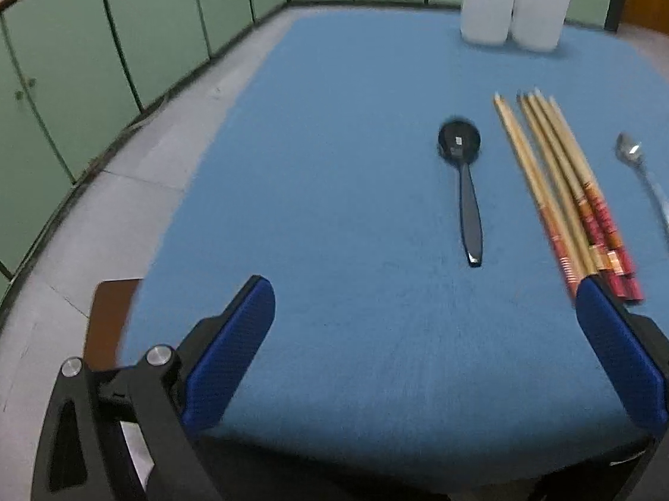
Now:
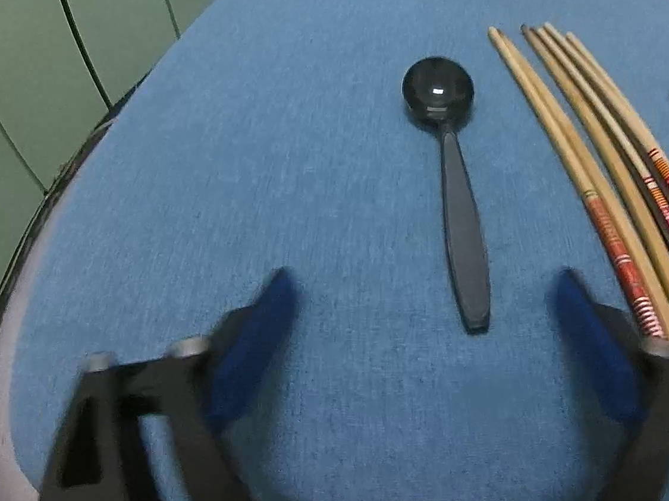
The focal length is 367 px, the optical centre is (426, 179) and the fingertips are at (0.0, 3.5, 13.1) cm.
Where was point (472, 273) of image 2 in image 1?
[473, 237]
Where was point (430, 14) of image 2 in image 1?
[451, 77]
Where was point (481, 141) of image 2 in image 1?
[483, 171]
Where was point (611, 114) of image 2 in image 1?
[565, 159]
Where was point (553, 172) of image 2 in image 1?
[522, 191]
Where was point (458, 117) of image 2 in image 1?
[470, 156]
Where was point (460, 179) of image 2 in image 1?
[469, 191]
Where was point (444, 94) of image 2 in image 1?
[462, 143]
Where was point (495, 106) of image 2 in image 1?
[493, 150]
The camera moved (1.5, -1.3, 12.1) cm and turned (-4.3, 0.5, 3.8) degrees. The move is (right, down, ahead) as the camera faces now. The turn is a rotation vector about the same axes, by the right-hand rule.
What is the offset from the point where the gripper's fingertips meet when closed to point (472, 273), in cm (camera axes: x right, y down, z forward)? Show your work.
In image 1: (473, 237)
Lens distortion: small
Corrected for the turn = (473, 237) rotated by (4.3, -0.5, -3.8) degrees = (472, 206)
Disparity in y = 206 - 273 = -67 px
Pixels from centre = 206 - 179 = 27 px
Depth = (focal length · move down - pixels from centre · move ahead) / disparity = (367 · (-1.3) - 27 · 12.1) / (-67) = (-477.1 - 326.7) / (-67) = -803.8 / (-67) = 12.0 cm
Right of the camera ≈ 1.6 cm
Down from the camera ≈ 3.2 cm
Offset = (right, down, depth) - fingertips = (1.6, 3.2, 12.0) - (0.0, 3.5, 13.1) = (1.6, -0.3, -1.1) cm
Between the fingers? yes
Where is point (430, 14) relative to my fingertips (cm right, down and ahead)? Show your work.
In image 1: (451, 77)
Lens distortion: too large to triangulate
Depth ≈ 27.4 cm
Right of the camera ≈ 0.4 cm
Down from the camera ≈ -13.3 cm
Offset = (right, down, depth) - fingertips = (0.4, -13.3, 27.4) - (0.0, 3.5, 13.1) = (0.4, -16.8, 14.3) cm
Between the fingers? no
